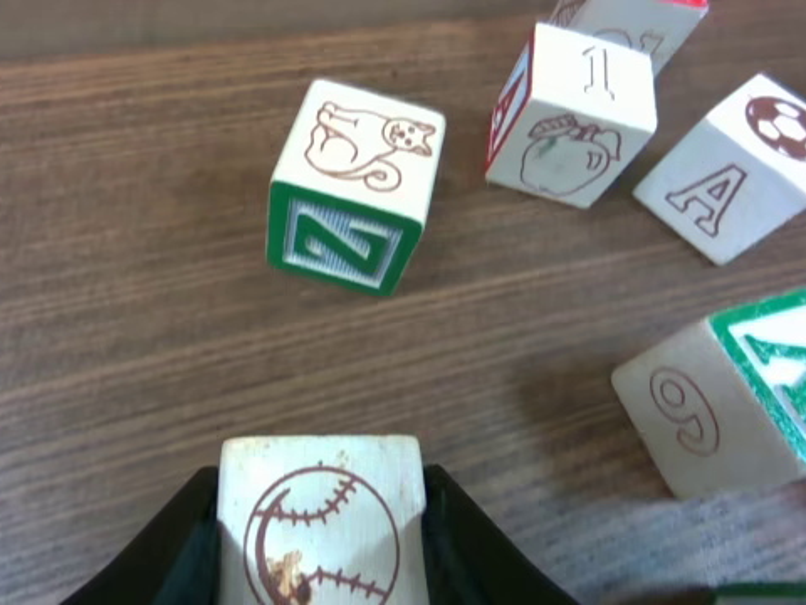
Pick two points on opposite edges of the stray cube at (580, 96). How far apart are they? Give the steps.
Physical span ≈ 4.0 cm
Edges: (552, 199), (597, 39)
Span in pixels = √((597 − 552)² + (199 − 39)²) = 166 px
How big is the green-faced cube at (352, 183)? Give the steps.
Physical span ≈ 4.1 cm
Edges: (326, 279), (378, 94)
Span in pixels = √((378 − 326)² + (279 − 94)²) = 192 px
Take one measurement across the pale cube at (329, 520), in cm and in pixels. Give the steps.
Physical span ≈ 3.0 cm
Edges: (219, 520), (420, 520)
Span in pixels = 420 − 219 = 201 px
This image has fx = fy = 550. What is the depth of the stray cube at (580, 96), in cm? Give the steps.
Depth = focal length × physical span ÷ span in pixels = 550 × 4.0 ÷ 166 = 13.3 cm
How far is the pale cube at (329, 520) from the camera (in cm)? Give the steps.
Depth = focal length × physical span ÷ span in pixels = 550 × 3.0 ÷ 201 = 8.2 cm
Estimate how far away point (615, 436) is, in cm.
11.9
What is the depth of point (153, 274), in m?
0.12
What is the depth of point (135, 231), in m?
0.13
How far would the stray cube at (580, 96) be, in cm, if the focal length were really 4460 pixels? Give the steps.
Depth = focal length × physical span ÷ span in pixels = 4460 × 4.0 ÷ 166 = 107.5 cm
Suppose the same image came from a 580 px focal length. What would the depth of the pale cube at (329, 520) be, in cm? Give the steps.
Depth = focal length × physical span ÷ span in pixels = 580 × 3.0 ÷ 201 = 8.7 cm
